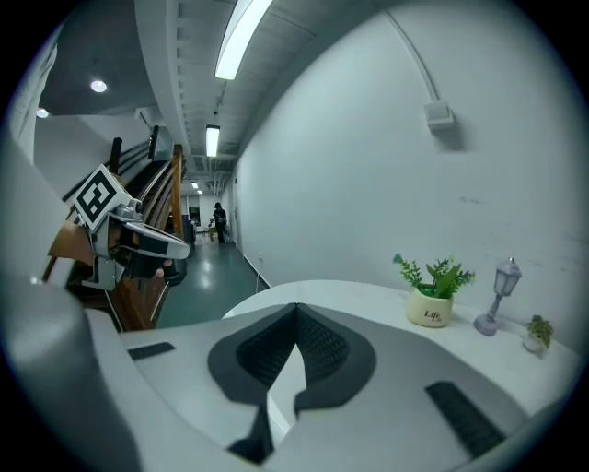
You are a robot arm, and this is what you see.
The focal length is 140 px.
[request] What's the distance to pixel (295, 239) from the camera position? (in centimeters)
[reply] 104
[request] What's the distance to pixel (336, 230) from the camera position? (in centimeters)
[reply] 70
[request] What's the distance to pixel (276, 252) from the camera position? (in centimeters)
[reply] 137
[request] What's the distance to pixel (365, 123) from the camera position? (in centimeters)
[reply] 47
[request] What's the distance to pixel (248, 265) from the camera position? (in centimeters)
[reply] 253
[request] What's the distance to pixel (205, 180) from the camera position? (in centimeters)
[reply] 363
